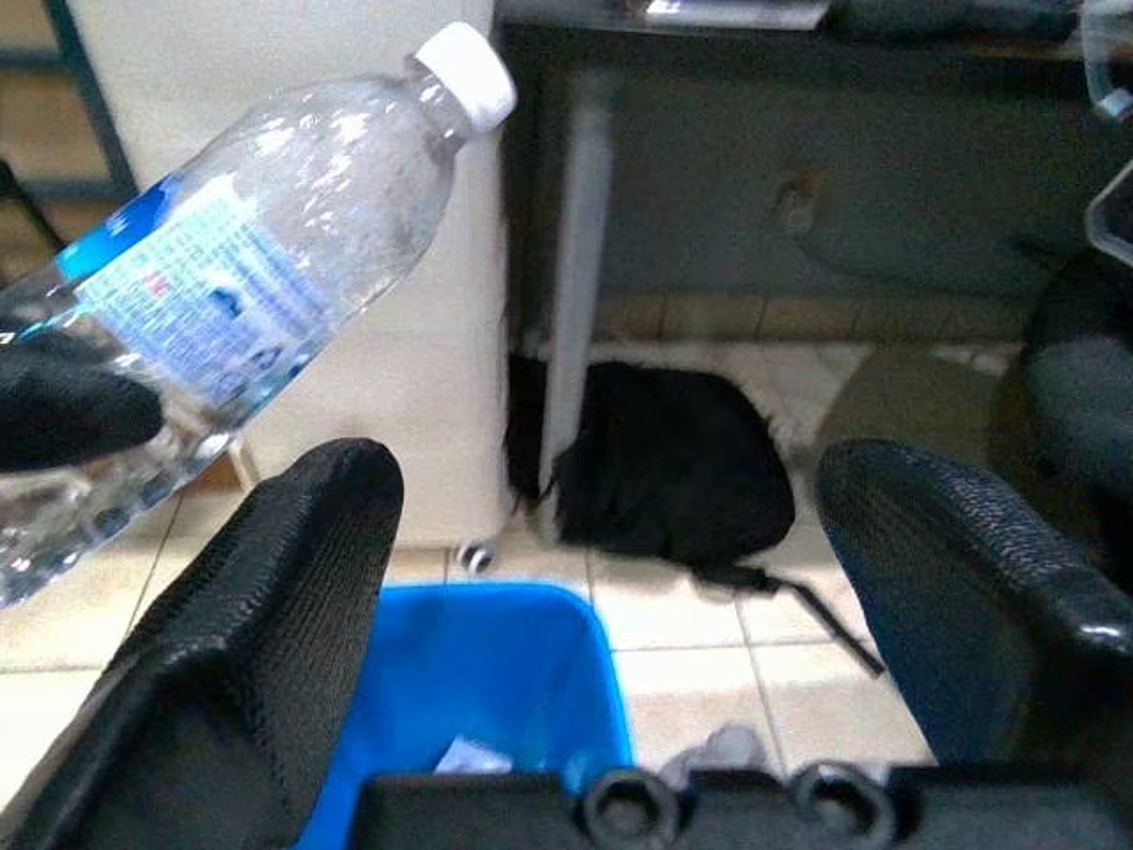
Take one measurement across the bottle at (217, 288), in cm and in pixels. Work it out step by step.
True size ≈ 5.5 cm
Opposite edges: (147, 190), (287, 385)
Size in the image = √((287 - 147)² + (385 - 190)²) = 240 px
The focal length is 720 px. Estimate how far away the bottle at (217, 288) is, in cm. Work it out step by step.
Distance = focal length · true size / size in the image = 720 · 5.5 / 240 = 16.5 cm
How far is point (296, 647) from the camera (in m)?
0.065
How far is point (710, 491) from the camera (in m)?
0.923
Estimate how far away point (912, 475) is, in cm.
8.0
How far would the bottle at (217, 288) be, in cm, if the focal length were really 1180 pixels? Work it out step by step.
Distance = focal length · true size / size in the image = 1180 · 5.5 / 240 = 27.0 cm
